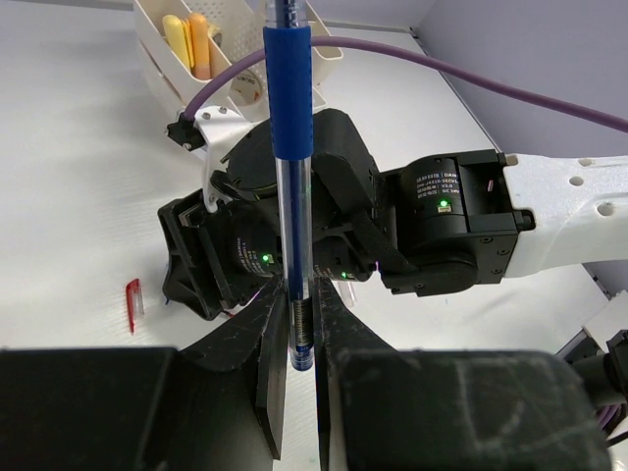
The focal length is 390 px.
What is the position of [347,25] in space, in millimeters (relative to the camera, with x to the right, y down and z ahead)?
(65, -449, 792)

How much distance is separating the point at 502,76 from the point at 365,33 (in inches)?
11.90

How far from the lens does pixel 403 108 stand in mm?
709

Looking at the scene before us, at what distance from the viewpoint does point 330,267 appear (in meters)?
0.244

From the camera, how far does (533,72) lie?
0.753m

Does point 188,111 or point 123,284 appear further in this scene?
point 123,284

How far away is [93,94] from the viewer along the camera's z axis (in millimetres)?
444

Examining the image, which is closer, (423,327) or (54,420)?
(54,420)

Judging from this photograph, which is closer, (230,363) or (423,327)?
(230,363)

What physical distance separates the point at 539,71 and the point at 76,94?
2.605ft

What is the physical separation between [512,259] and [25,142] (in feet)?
1.479

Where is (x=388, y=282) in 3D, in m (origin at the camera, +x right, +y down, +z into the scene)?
(0.042, 0.024, 0.225)

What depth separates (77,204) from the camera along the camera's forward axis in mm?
374

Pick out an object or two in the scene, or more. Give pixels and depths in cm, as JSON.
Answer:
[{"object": "blue pen", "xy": [292, 186], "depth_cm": 9.9}]

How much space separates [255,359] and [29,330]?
0.324 metres

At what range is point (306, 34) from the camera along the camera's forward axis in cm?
8.0

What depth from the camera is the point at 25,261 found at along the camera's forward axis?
0.331 m

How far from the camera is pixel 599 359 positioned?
50.1cm
